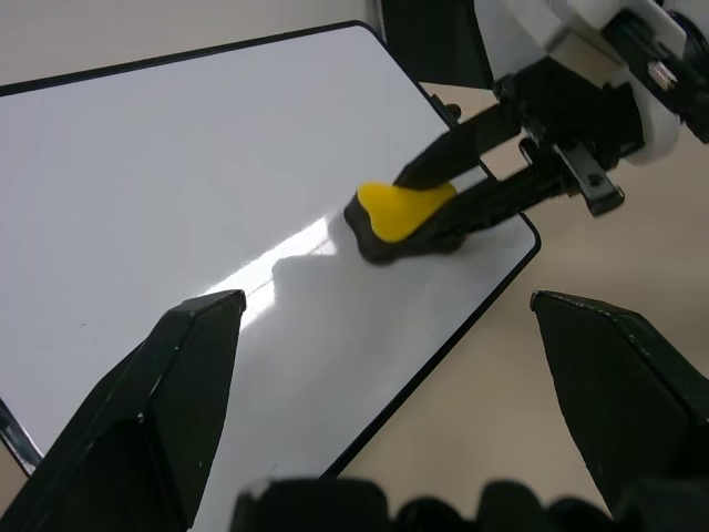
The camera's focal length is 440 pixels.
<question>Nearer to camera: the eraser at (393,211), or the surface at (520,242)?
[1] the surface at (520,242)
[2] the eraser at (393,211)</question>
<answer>[2] the eraser at (393,211)</answer>
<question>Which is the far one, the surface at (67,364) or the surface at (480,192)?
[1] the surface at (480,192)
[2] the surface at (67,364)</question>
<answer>[1] the surface at (480,192)</answer>
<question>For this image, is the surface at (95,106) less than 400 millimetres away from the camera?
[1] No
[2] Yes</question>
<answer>[2] Yes</answer>
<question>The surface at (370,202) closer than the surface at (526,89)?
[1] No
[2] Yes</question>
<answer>[1] No</answer>
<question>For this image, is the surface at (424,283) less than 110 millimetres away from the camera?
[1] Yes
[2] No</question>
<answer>[2] No</answer>
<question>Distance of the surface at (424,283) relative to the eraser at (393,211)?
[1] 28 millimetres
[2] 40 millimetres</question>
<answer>[2] 40 millimetres</answer>
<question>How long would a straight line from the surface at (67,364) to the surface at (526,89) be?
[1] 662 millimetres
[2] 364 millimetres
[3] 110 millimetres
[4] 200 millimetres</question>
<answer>[4] 200 millimetres</answer>
